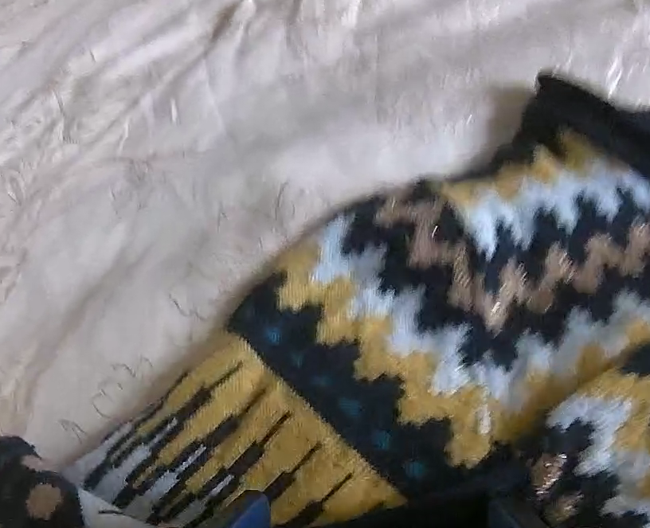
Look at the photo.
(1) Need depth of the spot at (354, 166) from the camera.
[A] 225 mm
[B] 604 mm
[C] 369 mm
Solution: A
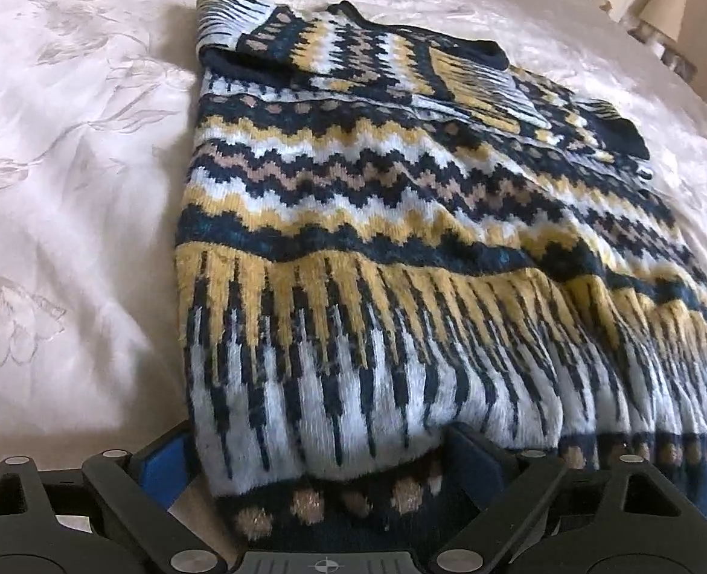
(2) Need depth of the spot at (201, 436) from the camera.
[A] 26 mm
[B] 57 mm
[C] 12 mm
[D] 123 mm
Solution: D
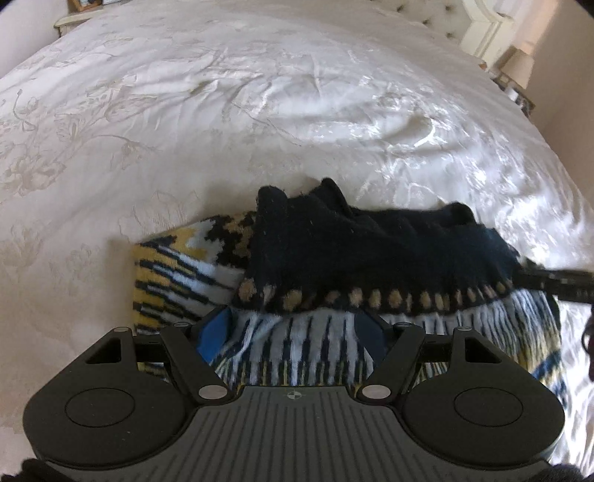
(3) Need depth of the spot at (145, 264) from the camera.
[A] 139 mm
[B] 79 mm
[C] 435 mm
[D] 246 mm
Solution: A
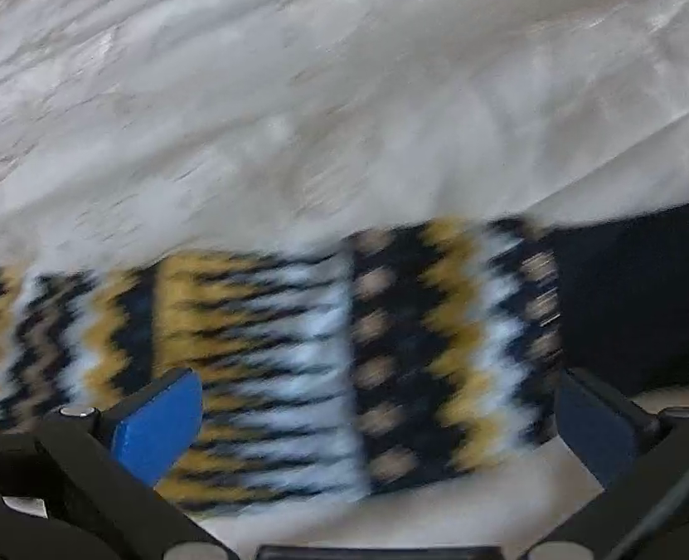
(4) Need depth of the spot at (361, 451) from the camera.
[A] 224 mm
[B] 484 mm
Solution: A
